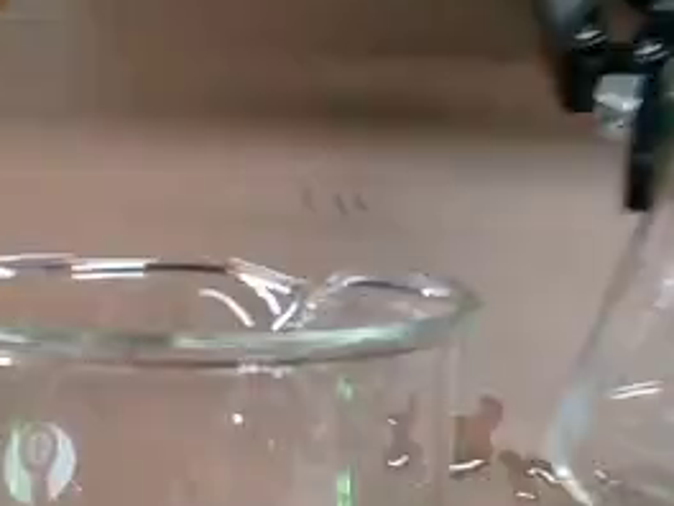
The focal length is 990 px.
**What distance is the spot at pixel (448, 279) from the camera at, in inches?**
22.9 inches

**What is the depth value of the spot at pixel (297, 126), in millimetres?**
764 millimetres

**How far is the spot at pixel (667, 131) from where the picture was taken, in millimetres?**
324 millimetres

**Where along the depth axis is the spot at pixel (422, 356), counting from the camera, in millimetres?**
150 millimetres

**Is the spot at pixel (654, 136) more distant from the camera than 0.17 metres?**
yes

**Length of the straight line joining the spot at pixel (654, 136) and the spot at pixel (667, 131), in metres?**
0.004 metres

